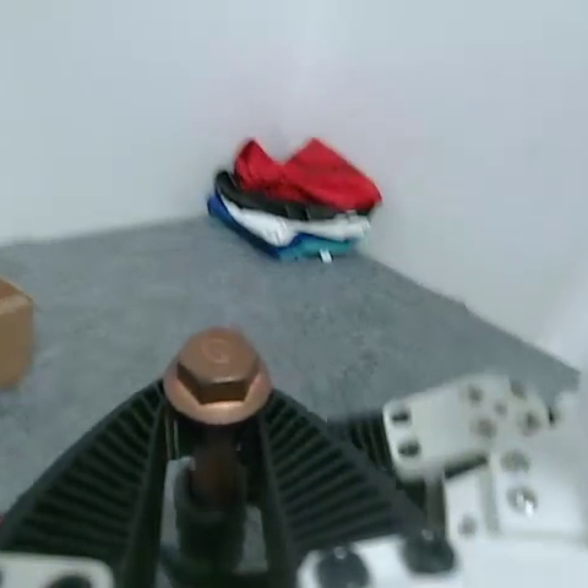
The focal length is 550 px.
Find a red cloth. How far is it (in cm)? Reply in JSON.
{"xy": [315, 177], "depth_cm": 72.8}
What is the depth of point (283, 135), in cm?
78.3
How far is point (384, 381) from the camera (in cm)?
49.8
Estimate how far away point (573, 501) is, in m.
0.117
